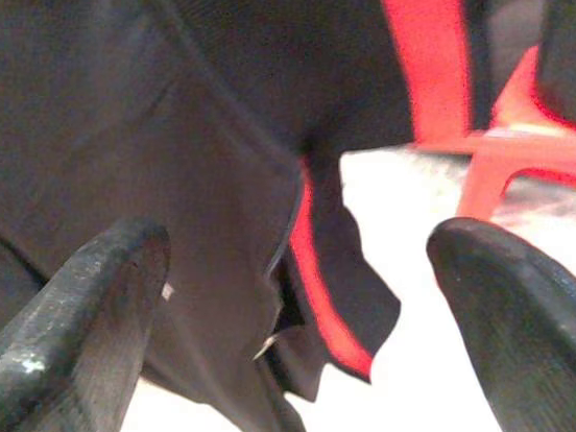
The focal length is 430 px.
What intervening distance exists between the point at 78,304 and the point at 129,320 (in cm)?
1.6

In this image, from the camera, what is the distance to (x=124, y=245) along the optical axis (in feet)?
0.251

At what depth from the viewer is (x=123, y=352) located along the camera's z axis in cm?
7.4

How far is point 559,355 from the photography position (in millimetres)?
61

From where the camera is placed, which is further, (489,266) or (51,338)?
(489,266)

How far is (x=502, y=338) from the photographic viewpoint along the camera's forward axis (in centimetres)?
7.5

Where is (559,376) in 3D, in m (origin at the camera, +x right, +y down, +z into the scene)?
(0.039, 0.023, 0.061)

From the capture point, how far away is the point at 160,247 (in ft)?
0.294

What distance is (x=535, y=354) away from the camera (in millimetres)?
66

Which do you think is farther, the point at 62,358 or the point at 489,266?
the point at 489,266

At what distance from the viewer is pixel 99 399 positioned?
0.066m

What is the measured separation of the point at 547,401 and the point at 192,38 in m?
0.102

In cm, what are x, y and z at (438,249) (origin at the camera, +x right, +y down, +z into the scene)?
(3.5, 0.8, 10.0)

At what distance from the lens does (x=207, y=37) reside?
4.00 inches

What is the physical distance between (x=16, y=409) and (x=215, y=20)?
0.287 feet

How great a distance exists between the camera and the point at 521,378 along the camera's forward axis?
0.069m

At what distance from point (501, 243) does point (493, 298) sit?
11 mm

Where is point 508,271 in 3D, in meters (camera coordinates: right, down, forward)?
(0.038, 0.010, 0.074)

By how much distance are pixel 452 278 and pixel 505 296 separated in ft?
0.069
